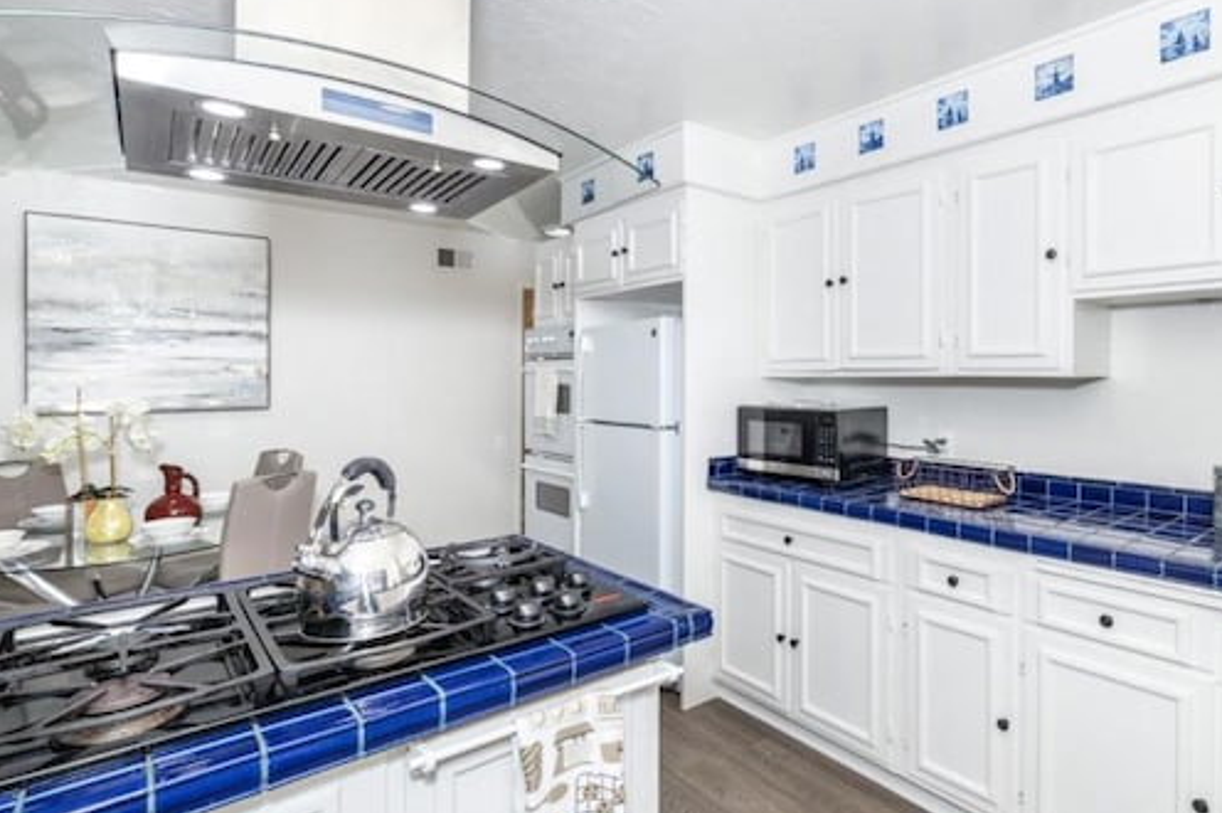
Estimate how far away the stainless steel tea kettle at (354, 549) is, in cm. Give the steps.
Edges: (362, 456), (362, 641)
Physical span ≈ 31.0 cm
Apparent span = 641 - 456 = 185 px
Focal length ≈ 700 px
Distance from the camera = focal length × physical span / apparent span = 700 × 31.0 / 185 = 117.3 cm
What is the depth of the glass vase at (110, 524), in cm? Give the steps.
Edges: (81, 521), (134, 521)
Physical span ≈ 17.5 cm
Apparent span = 134 - 81 = 53 px
Distance from the camera = focal length × physical span / apparent span = 700 × 17.5 / 53 = 231.1 cm
